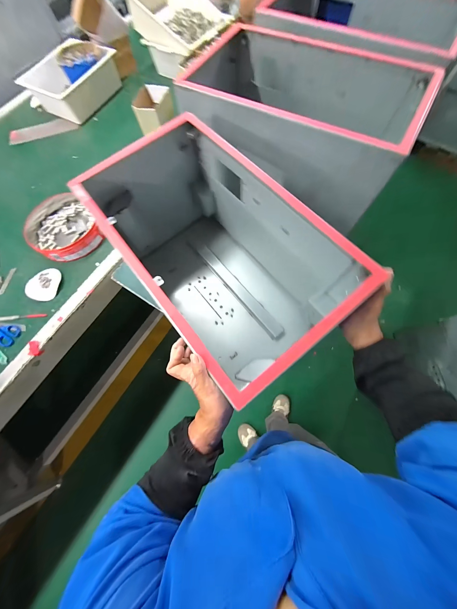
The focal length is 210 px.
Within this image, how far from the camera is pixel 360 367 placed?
1.201 ft

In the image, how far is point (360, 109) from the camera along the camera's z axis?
22.70 inches

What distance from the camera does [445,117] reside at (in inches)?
54.45

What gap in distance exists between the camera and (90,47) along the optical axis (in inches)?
34.16

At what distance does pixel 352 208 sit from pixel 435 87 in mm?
277

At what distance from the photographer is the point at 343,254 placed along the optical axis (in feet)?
1.194

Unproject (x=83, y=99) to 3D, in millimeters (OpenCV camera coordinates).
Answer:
(-606, -856, 895)

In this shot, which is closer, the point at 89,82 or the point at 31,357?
the point at 31,357

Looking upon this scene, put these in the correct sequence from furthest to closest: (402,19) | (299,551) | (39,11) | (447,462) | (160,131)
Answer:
1. (39,11)
2. (402,19)
3. (160,131)
4. (447,462)
5. (299,551)

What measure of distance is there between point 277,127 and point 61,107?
103.5cm

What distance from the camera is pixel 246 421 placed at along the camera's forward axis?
3.971 ft

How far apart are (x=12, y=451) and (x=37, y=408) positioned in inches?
7.51

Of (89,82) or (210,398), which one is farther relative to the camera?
(89,82)

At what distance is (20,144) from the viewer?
943 mm

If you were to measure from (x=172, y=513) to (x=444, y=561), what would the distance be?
0.285 metres

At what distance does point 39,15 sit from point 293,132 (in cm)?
155.4

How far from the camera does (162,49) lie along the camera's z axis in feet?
2.969

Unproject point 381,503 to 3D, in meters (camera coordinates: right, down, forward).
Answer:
(0.143, 0.187, 0.201)

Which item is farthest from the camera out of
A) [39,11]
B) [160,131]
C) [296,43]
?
[39,11]

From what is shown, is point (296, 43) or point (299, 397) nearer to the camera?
point (296, 43)

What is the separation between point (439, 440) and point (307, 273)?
1.144 feet

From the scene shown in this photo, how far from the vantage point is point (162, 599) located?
7.22 inches

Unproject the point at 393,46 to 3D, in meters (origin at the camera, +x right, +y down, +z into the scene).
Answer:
(0.371, -0.580, 0.481)
